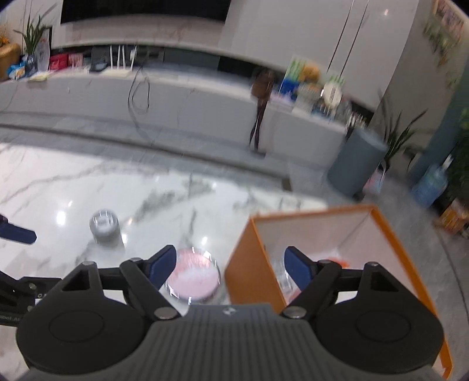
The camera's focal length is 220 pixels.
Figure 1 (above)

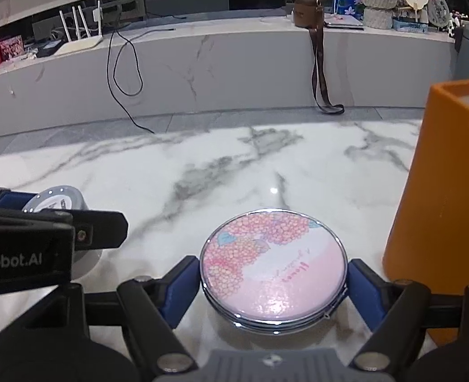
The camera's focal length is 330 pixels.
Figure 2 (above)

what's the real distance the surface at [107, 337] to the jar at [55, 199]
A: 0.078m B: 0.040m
A
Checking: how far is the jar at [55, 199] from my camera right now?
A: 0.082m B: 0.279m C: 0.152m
C
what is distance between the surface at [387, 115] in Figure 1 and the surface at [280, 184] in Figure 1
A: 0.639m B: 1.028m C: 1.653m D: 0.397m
B
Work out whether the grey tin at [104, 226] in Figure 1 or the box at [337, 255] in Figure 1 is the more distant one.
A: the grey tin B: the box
B
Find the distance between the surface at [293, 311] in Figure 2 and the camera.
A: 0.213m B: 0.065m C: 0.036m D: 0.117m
D
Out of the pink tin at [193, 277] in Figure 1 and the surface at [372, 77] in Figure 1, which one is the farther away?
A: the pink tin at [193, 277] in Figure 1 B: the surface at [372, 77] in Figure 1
B
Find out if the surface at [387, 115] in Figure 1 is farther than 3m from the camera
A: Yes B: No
B
